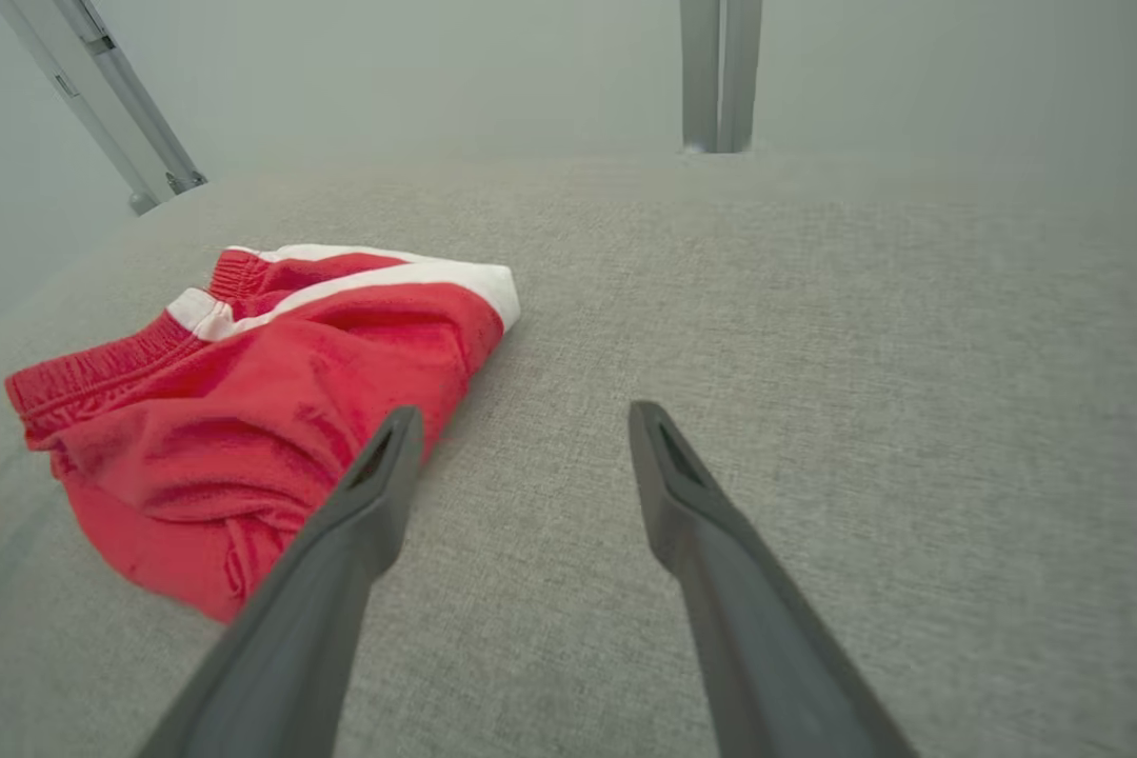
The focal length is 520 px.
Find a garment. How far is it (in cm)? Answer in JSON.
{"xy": [204, 422], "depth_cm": 16.4}
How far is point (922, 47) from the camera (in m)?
0.448
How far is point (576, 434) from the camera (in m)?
0.184
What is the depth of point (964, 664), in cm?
11.6
